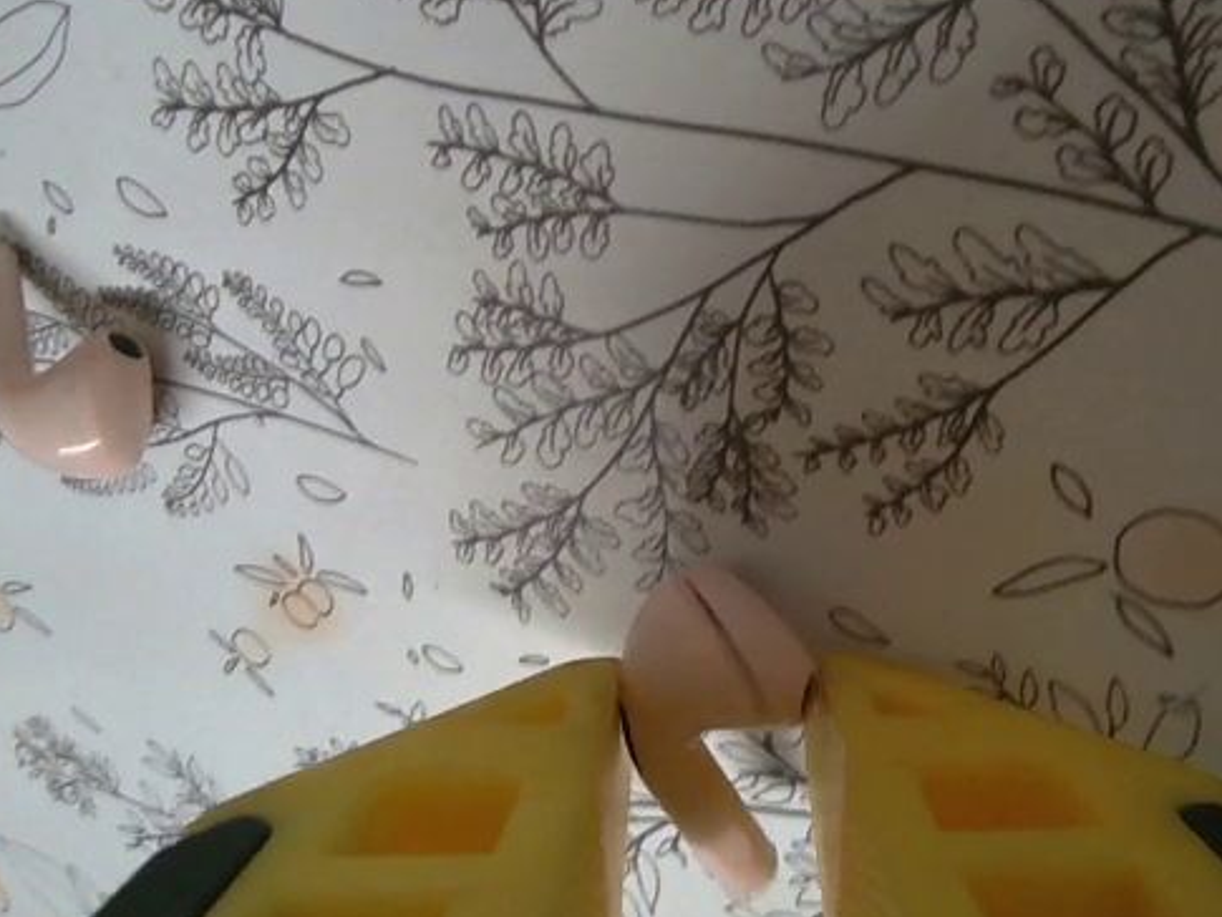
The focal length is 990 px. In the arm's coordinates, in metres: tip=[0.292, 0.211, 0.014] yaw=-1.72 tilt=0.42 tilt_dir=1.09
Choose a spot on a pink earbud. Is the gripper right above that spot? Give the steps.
Pink earbud: pixel (714, 661)
Spot straight below the gripper: (720, 701)
Offset right in the image ≈ 0.001 m
Offset up in the image ≈ 0.007 m
Image right, in the arm's axes = (cos(yaw), sin(yaw)) = (cos(-1.72), sin(-1.72)) = (-0.149, -0.989)
Image up, in the arm's axes = (-sin(yaw), cos(yaw)) = (0.989, -0.149)
Move = offset right * image right + offset up * image up = 0.001 * (-0.149, -0.989) + 0.007 * (0.989, -0.149) = (0.007, -0.002) m
Target = tip + move = (0.292, 0.211) + (0.007, -0.002) = (0.299, 0.209) m
Length of the move = sqrt(0.007^2 + (-0.002)^2) = 0.007 m
Lined up (within 0.02 m)? 0.007 < 0.02, so yes
